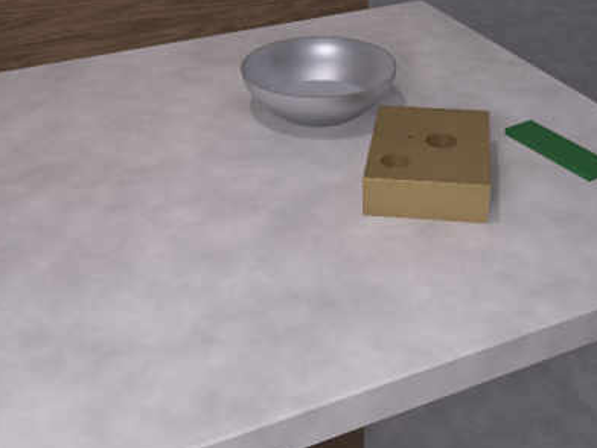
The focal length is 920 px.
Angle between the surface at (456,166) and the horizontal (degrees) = 0
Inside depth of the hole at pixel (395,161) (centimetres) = 1.1
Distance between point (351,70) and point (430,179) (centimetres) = 22.8
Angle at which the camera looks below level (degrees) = 33
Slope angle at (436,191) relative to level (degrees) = 89
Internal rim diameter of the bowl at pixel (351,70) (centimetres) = 13.0
